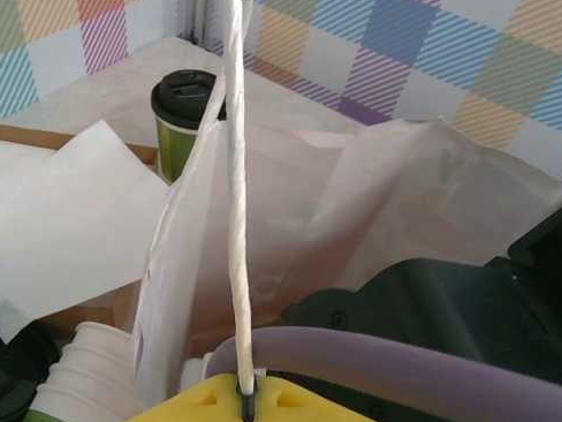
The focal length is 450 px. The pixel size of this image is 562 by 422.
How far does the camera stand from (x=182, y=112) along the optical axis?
0.439m

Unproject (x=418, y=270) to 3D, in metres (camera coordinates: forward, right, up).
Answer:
(0.115, 0.034, -0.015)

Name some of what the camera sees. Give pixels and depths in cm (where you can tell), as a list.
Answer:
- white twisted paper handle (236, 187)
- black lid (182, 115): 43.9 cm
- white paper bag (380, 220)

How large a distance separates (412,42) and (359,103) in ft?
0.419

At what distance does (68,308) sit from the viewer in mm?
321

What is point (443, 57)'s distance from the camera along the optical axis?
0.677 m

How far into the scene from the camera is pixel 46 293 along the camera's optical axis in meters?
0.329

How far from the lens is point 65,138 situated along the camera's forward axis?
471 millimetres

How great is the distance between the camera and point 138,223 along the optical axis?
16.02 inches

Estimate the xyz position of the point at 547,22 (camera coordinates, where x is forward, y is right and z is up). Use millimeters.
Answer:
(599, 332, 235)

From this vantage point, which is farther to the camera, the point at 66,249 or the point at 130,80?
the point at 130,80

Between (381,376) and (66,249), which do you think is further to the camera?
(66,249)

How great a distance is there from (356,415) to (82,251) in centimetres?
35.4

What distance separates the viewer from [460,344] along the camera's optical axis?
0.100 m

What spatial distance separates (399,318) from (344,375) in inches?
1.86

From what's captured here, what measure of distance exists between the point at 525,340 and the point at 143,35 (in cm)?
74.3

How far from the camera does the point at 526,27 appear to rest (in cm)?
61.2

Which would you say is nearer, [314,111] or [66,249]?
[66,249]
